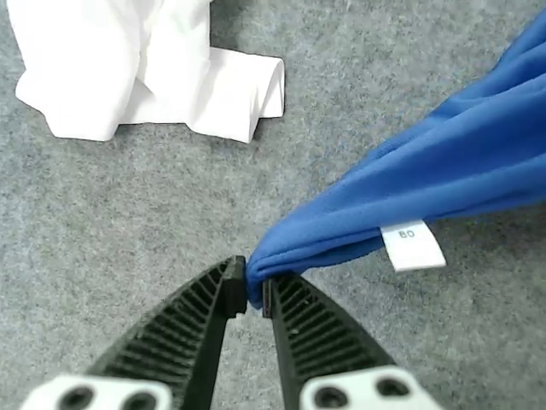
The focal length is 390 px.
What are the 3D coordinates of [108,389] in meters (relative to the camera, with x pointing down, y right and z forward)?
(0.035, -0.029, 0.073)

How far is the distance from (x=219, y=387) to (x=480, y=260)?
0.152 metres

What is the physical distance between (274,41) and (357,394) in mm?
175

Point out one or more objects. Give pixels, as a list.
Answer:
- blue shirt (444, 171)

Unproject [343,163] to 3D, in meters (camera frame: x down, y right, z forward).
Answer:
(-0.020, 0.041, 0.200)

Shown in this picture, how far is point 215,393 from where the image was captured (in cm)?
21.3

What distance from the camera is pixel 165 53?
0.185 meters

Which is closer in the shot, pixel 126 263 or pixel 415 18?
pixel 415 18

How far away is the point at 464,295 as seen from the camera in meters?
0.197

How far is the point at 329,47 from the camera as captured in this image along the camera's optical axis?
7.75 inches

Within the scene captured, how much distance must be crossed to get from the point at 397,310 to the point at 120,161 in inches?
6.65

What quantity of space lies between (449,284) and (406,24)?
0.432 feet

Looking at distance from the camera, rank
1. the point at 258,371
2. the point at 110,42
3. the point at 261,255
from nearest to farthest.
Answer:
the point at 261,255 < the point at 110,42 < the point at 258,371

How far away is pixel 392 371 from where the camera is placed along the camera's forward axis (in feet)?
0.254

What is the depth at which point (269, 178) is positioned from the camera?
0.206m

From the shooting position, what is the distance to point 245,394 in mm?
211

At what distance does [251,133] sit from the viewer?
0.195 meters
